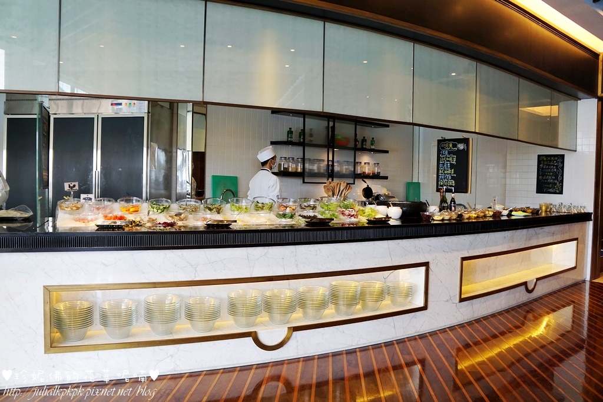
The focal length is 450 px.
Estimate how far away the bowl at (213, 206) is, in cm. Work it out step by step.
Endpoints: (202, 203), (226, 203)
Actual span ~ 18.5 cm
Span in the image = 226 - 202 = 24 px
Distance = focal length * actual span / span in the image = 450 * 18.5 / 24 = 346.9 cm
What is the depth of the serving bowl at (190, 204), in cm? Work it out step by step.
Endpoints: (176, 203), (200, 205)
Actual span ~ 18.7 cm
Span in the image = sqrt((200 - 176)**2 + (205 - 203)**2) = 24 px
Distance = focal length * actual span / span in the image = 450 * 18.7 / 24 = 350.6 cm
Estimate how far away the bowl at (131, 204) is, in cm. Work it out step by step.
Endpoints: (117, 200), (142, 200)
Actual span ~ 18.5 cm
Span in the image = 142 - 117 = 25 px
Distance = focal length * actual span / span in the image = 450 * 18.5 / 25 = 333.0 cm
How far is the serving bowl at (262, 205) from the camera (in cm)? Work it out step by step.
Endpoints: (252, 201), (275, 201)
Actual span ~ 19.4 cm
Span in the image = 275 - 252 = 23 px
Distance = focal length * actual span / span in the image = 450 * 19.4 / 23 = 379.6 cm
